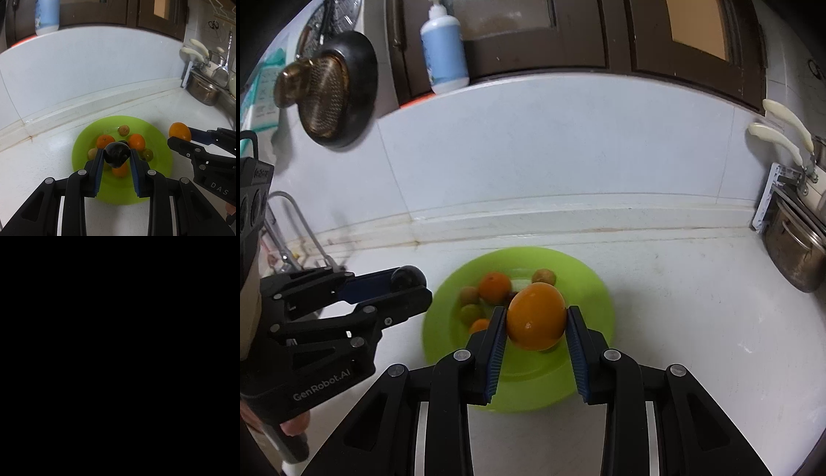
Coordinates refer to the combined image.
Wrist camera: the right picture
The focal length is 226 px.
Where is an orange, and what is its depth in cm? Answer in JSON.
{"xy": [536, 317], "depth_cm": 10.5}
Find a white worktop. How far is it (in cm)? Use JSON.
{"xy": [698, 311], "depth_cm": 22.6}
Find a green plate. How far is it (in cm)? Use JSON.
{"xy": [592, 293], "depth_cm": 25.2}
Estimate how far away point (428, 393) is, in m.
0.062
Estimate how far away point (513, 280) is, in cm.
29.3
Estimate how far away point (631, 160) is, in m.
0.296
